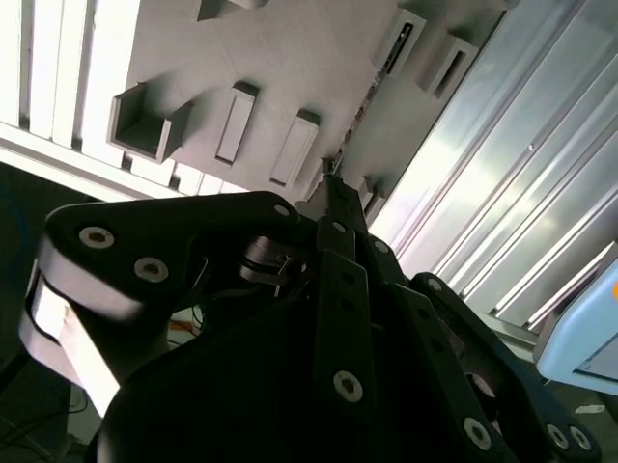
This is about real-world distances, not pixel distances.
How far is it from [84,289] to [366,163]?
23.9cm

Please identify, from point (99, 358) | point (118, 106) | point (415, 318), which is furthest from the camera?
point (118, 106)

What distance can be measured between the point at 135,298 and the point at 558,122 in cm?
30.3

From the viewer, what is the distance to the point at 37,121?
11.38 inches

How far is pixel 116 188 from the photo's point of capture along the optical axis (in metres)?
0.319

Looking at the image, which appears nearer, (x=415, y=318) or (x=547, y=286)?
(x=415, y=318)

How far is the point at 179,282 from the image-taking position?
77mm

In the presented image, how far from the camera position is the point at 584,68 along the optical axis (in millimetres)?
250

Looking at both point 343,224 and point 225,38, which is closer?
point 343,224

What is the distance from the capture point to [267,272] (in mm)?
113

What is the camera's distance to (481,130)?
0.275 meters

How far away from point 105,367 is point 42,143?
30.3cm

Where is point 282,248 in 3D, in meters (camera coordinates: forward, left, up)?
(0.112, 0.007, -0.006)

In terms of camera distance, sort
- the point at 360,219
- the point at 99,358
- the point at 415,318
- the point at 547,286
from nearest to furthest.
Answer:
the point at 99,358
the point at 415,318
the point at 360,219
the point at 547,286

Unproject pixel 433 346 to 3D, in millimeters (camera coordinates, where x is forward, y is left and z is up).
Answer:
(87, -29, -27)

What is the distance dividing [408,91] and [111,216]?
0.739ft

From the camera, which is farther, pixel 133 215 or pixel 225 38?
pixel 225 38

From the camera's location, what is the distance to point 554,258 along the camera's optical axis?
1.085 ft

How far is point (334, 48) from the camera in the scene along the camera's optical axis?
0.804 feet

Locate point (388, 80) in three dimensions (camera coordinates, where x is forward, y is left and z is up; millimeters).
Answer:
(254, -54, 99)

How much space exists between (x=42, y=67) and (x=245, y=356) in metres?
0.298

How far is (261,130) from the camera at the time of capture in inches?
10.87

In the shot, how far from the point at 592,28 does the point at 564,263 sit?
19.0 cm
